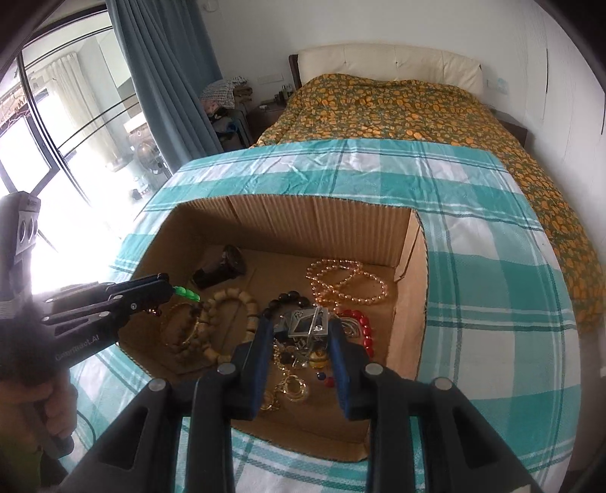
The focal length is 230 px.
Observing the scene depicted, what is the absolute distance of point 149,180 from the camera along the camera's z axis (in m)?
2.20

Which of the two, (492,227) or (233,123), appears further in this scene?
(233,123)

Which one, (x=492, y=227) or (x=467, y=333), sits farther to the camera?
(x=492, y=227)

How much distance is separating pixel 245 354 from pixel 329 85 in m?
1.98

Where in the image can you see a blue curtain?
(167,76)

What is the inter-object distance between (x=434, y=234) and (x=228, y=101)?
2.19 m

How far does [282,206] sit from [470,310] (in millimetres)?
238

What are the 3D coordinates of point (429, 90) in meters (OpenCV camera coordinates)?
(1.032, -1.354, 1.244)

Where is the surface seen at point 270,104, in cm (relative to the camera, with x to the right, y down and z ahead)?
(-28.9, -160.6, 196.4)

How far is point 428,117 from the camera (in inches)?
45.61

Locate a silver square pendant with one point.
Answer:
(308, 322)

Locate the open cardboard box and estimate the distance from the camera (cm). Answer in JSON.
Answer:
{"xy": [303, 224], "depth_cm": 24.7}

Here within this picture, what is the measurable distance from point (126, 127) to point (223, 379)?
3024 millimetres

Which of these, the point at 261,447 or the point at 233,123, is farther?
the point at 233,123

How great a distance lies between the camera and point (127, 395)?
0.719 feet

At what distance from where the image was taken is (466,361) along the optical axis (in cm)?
17.3

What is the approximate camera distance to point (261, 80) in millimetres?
1813

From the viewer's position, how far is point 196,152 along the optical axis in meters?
1.53

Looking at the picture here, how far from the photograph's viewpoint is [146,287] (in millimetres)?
153

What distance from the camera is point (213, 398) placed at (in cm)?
6.1

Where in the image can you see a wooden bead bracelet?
(227, 303)
